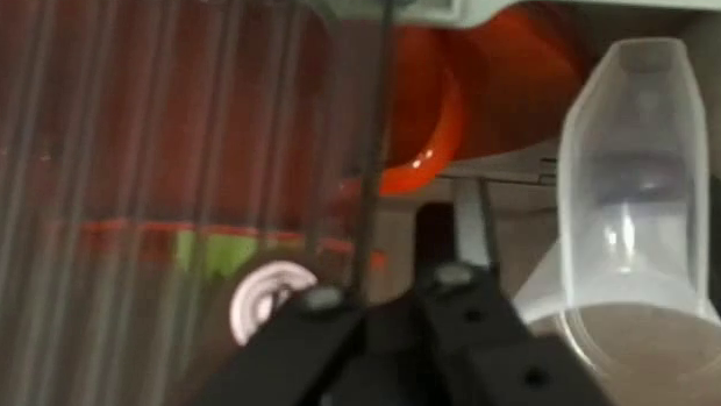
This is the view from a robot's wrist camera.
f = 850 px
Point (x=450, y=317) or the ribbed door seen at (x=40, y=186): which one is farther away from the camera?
The ribbed door seen at (x=40, y=186)
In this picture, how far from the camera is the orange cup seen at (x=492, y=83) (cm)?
22.9 centimeters
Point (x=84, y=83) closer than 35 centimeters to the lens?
Yes
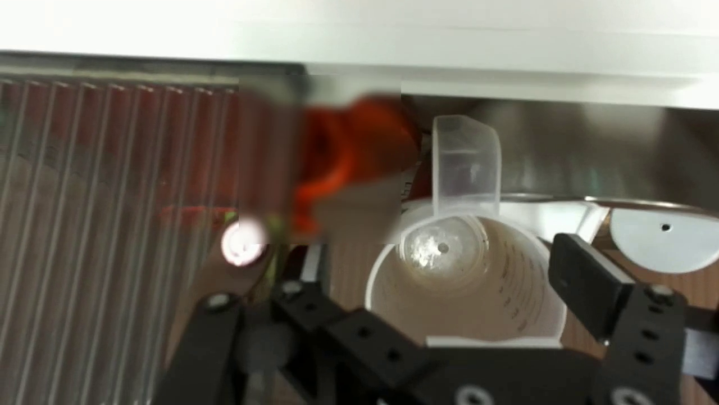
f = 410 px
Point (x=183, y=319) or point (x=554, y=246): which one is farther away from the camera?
Point (x=554, y=246)
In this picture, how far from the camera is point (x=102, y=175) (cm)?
15.1 centimeters
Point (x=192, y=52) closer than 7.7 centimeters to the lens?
No
